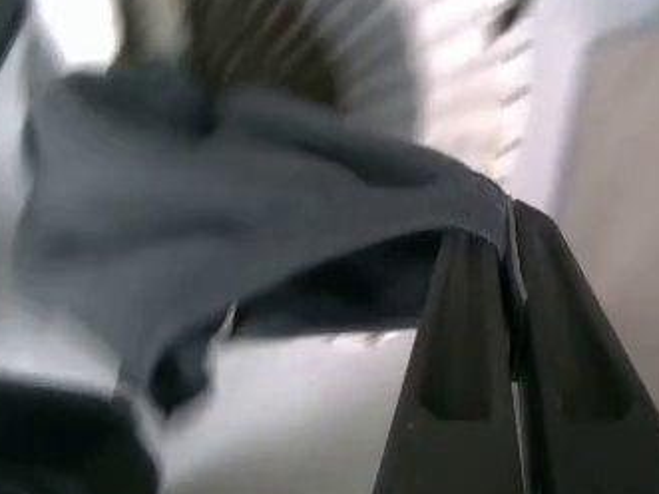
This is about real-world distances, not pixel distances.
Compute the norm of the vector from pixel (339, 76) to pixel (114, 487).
55.7 centimetres
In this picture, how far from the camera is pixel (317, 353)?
94.8 centimetres
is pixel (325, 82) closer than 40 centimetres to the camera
Nope
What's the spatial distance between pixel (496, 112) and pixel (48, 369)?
58.1 centimetres
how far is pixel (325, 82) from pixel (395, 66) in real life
14.4 centimetres
